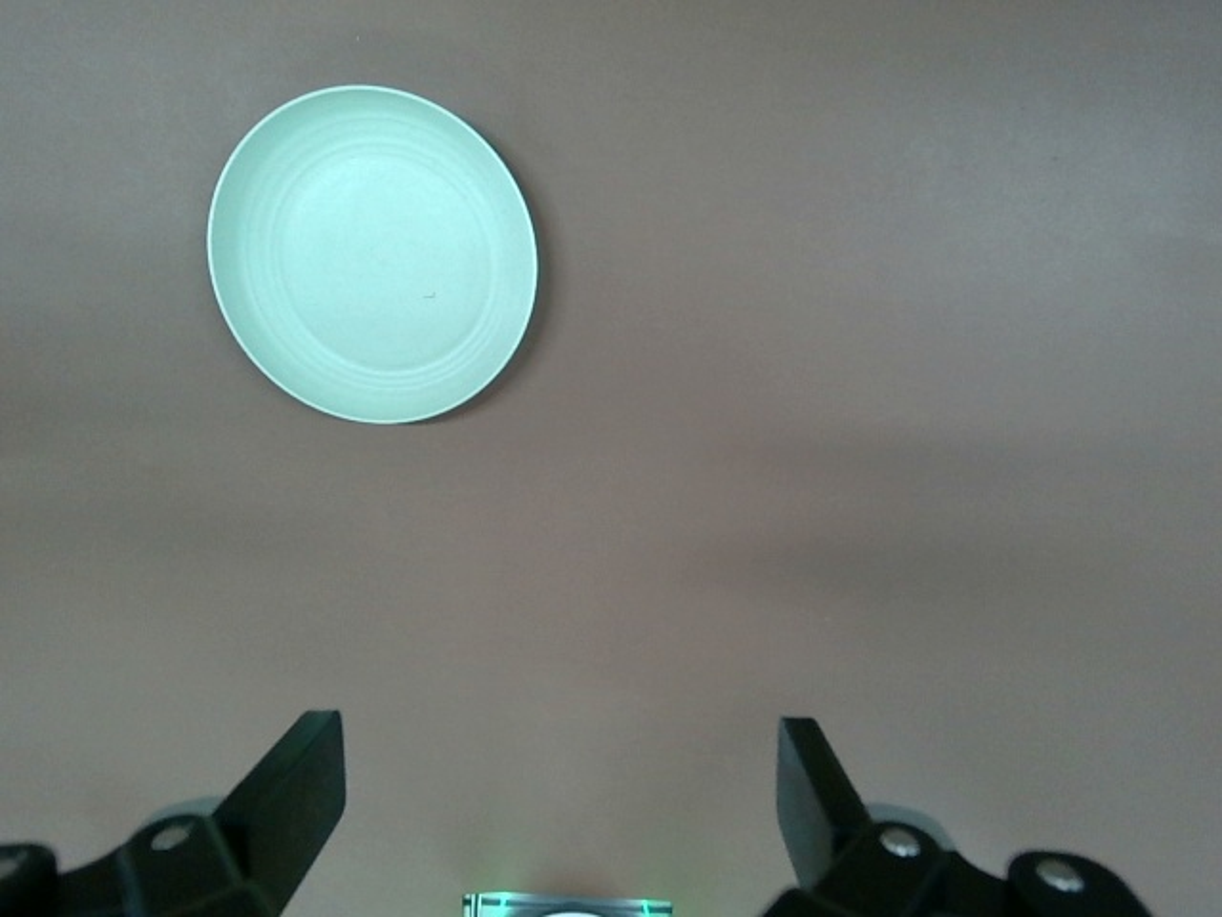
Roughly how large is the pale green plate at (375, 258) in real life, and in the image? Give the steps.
Actual size ≈ 23.2 cm
Opposite edges: (250, 131), (494, 376)
Size in the image = √((494 - 250)² + (376 - 131)²) = 346 px
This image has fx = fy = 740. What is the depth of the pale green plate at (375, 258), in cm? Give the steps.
Depth = focal length × actual size / size in the image = 740 × 23.2 / 346 = 49.6 cm
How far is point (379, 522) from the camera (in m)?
0.574
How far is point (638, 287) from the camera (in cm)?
53.3
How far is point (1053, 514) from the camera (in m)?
0.562
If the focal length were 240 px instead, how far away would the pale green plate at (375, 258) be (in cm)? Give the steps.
Depth = focal length × actual size / size in the image = 240 × 23.2 / 346 = 16.1 cm
